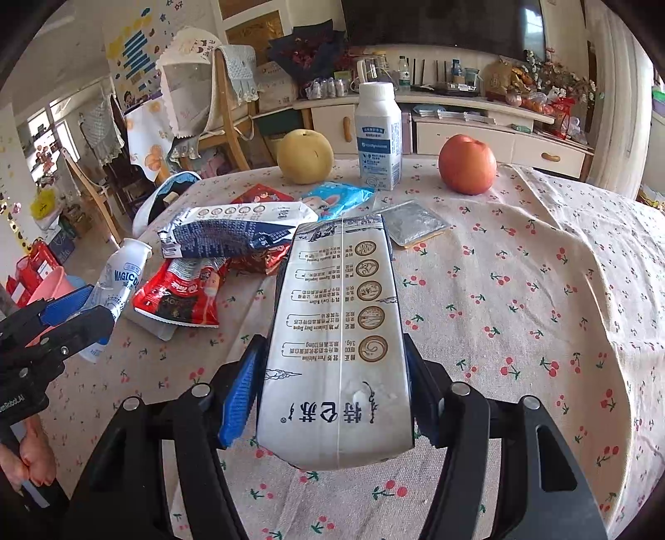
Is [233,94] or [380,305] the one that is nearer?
[380,305]

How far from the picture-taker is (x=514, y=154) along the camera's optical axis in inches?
39.76

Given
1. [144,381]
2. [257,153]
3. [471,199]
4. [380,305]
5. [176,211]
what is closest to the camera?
[380,305]

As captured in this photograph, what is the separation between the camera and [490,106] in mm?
903

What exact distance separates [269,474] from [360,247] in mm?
139

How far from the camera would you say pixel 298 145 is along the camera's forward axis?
306mm

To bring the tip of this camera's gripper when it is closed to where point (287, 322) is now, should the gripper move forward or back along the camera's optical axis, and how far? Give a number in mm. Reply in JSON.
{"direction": "back", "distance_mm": 28}

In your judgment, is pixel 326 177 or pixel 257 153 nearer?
pixel 326 177

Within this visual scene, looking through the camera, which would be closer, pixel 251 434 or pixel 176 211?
pixel 251 434

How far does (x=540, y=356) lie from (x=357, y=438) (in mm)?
153

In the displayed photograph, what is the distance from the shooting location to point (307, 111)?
1.19 metres

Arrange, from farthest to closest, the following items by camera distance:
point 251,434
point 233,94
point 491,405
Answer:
point 233,94 > point 251,434 > point 491,405

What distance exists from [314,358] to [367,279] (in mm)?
41

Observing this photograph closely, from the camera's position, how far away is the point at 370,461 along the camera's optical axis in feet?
0.21

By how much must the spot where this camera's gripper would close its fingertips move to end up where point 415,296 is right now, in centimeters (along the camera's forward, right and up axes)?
(5.8, 6.0, 2.0)

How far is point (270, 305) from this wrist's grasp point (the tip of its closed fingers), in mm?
90

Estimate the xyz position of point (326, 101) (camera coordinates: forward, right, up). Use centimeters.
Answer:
(109.5, -4.1, 89.4)

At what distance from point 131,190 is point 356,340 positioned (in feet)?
6.49

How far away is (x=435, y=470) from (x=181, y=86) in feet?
5.34

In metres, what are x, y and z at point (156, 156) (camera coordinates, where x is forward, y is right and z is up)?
(1.018, -0.954, 0.637)

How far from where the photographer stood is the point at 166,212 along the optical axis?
38.9 centimetres

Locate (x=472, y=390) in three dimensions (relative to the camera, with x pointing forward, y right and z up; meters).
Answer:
(0.069, 0.045, -0.038)

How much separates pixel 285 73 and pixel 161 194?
120.6 centimetres

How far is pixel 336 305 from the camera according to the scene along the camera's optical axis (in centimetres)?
10.3

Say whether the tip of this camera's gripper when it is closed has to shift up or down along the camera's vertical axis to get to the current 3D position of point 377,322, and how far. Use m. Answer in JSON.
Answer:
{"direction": "up", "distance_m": 0.019}

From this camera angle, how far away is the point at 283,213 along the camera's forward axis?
8.20 inches

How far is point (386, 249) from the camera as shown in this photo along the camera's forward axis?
12.2cm
